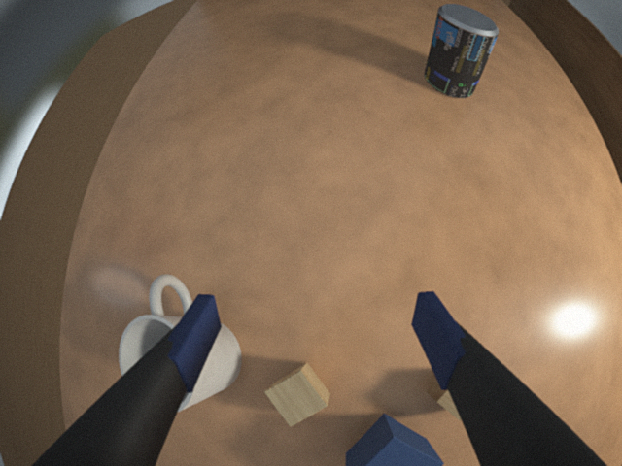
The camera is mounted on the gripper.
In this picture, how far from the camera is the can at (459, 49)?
About 209mm from the camera.
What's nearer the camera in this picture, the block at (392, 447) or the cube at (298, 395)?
Should be the block.
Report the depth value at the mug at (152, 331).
It's roughly 181mm from the lens.
